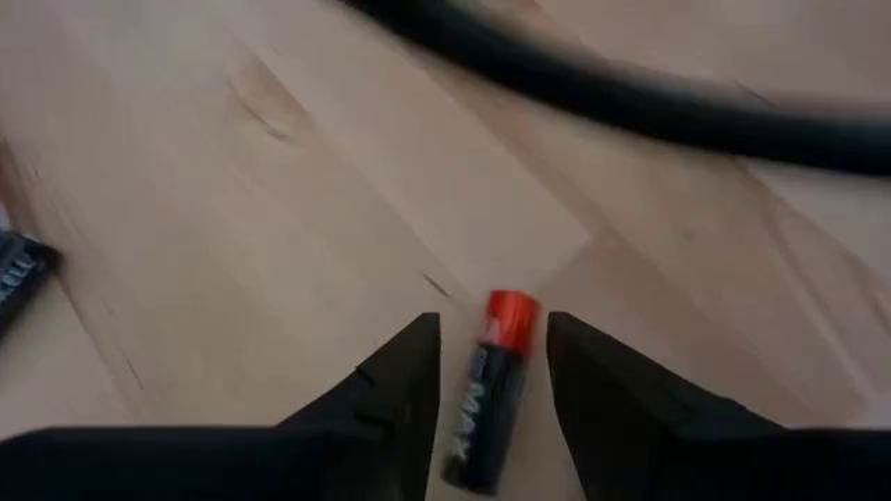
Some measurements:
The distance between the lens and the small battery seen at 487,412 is 11 cm.
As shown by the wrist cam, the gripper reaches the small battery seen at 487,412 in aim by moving down.
